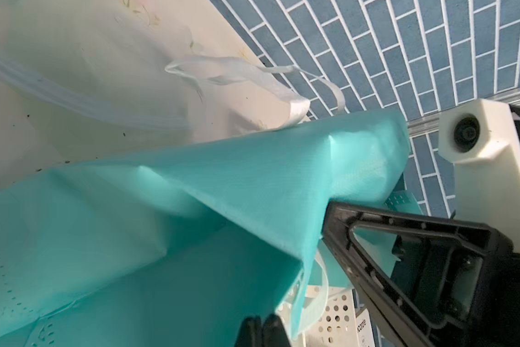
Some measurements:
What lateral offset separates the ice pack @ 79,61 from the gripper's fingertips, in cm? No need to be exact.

left by 17 cm

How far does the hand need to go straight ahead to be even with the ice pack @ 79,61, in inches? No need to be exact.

9 in

